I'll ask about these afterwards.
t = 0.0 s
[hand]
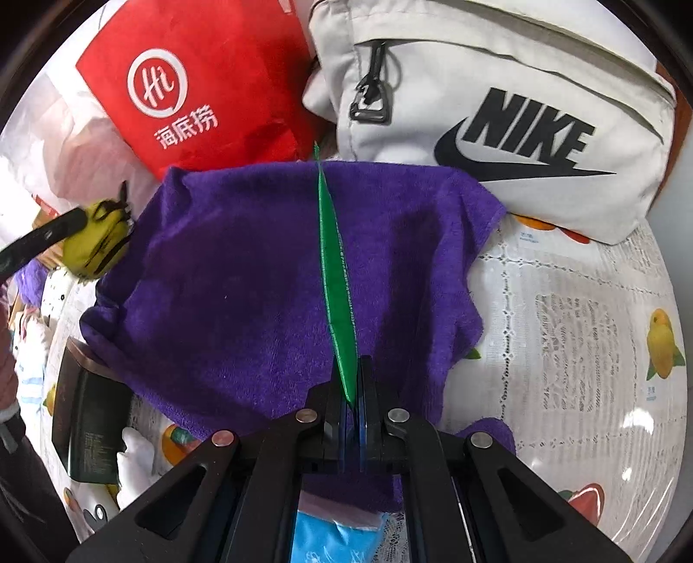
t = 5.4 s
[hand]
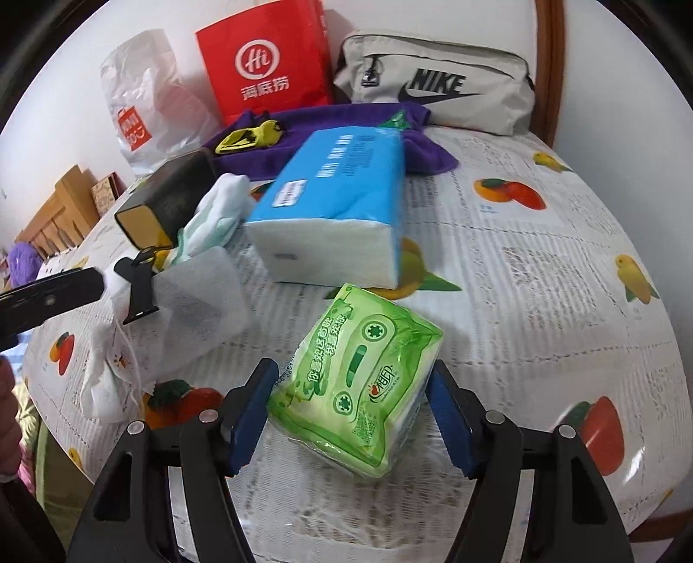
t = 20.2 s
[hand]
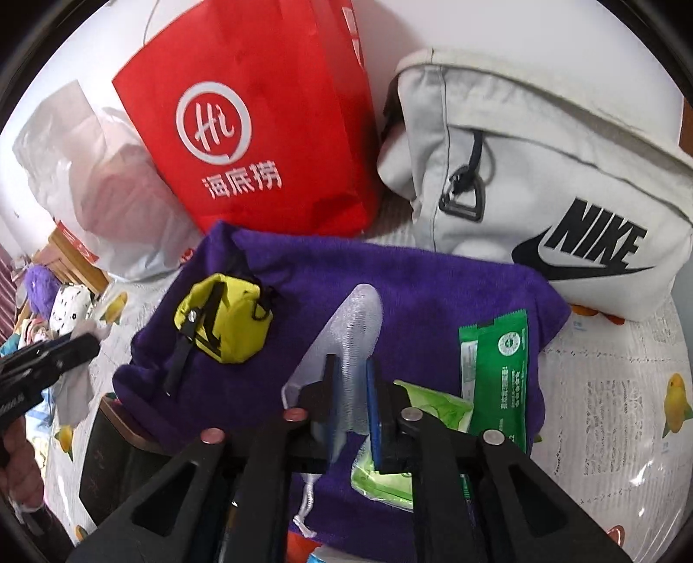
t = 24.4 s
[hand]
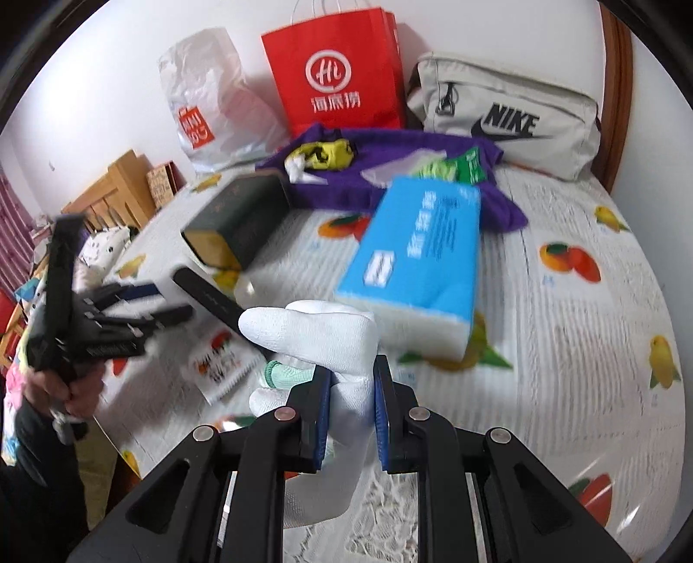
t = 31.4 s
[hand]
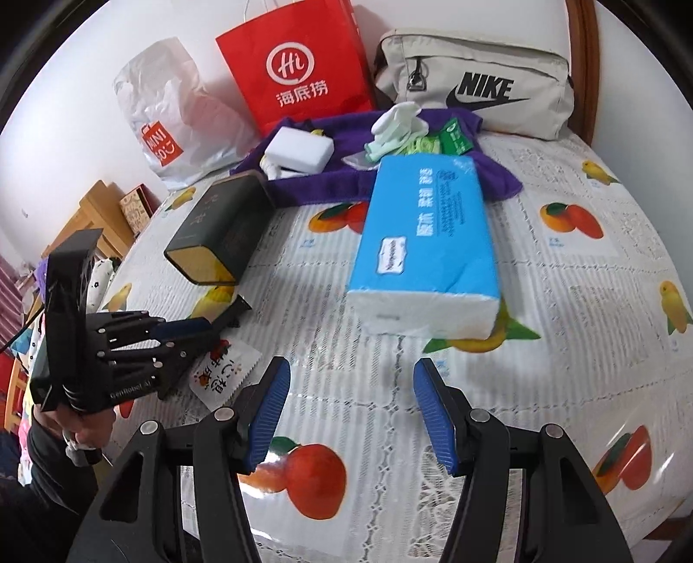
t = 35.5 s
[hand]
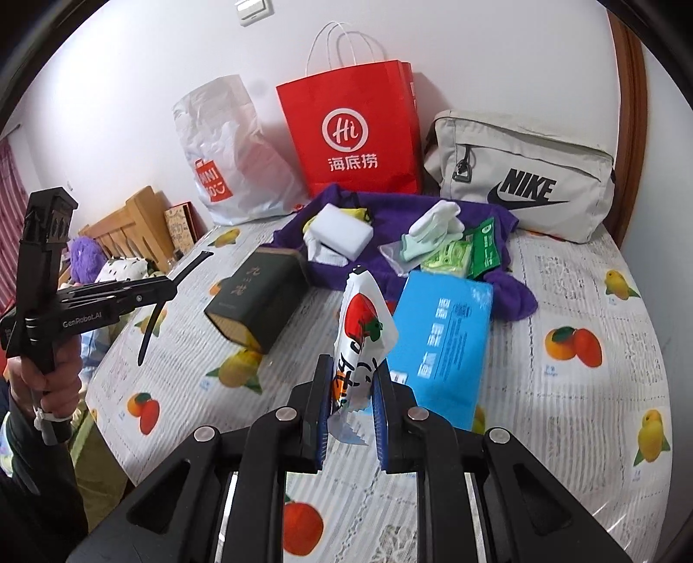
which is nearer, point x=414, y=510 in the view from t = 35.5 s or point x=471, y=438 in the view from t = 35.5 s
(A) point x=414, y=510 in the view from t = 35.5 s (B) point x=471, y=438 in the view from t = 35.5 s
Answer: (B) point x=471, y=438 in the view from t = 35.5 s
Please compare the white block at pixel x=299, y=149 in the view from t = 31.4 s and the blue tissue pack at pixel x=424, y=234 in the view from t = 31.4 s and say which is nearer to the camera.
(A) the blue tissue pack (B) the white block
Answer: (A) the blue tissue pack
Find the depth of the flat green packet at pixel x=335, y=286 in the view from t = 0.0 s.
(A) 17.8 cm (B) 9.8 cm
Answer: (B) 9.8 cm
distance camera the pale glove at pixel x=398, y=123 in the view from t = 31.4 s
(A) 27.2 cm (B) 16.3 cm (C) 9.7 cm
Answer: (A) 27.2 cm
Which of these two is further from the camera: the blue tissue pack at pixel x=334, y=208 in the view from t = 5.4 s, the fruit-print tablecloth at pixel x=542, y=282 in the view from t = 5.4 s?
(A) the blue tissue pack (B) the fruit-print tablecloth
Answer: (B) the fruit-print tablecloth
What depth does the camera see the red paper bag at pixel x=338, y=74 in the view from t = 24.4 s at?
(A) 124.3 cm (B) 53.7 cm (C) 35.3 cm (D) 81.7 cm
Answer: (C) 35.3 cm
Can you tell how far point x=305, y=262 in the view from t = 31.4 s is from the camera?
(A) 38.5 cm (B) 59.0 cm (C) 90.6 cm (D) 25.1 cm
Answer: (D) 25.1 cm
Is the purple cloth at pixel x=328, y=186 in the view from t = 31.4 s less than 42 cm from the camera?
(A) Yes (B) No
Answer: (A) Yes
